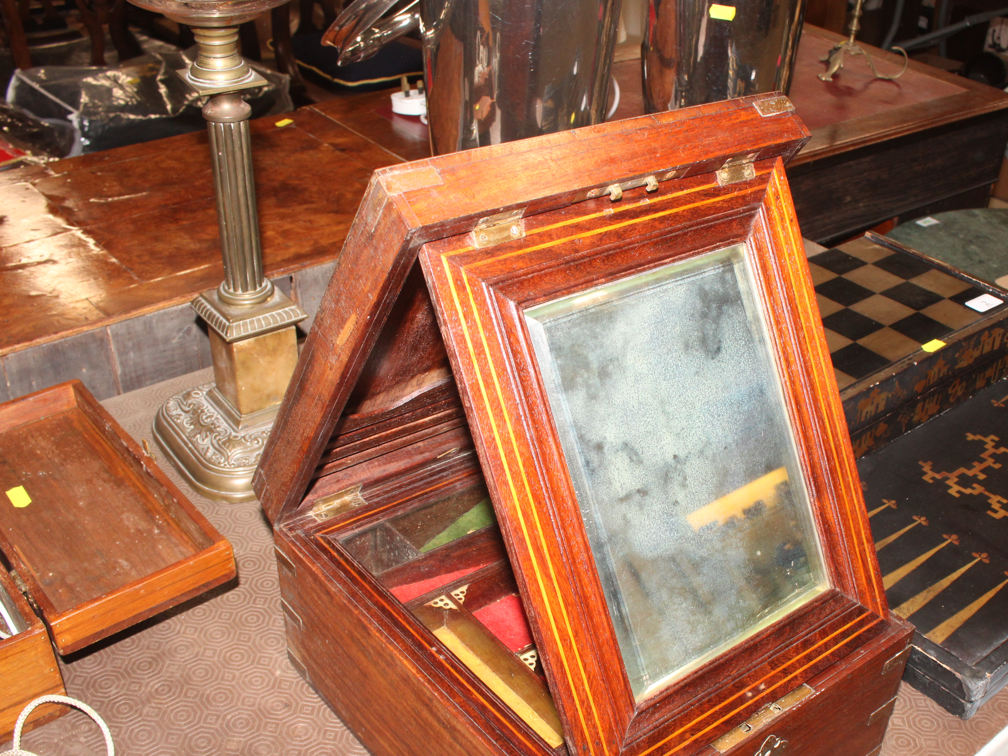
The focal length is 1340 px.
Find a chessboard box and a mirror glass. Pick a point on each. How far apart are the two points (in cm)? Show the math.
Chessboard box: at (911, 336), depth ≈ 123.7 cm
Mirror glass: at (680, 458), depth ≈ 80.5 cm
Offset across the image ≈ 25.4 cm
Depth offset = 123.7 - 80.5 = 43.2 cm
Total distance = sqrt(offset across the image^2 + depth offset^2) = sqrt(25.4^2 + 43.2^2) = 50.1 cm
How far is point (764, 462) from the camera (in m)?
0.84
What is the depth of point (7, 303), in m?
1.25
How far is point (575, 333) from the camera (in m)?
0.77
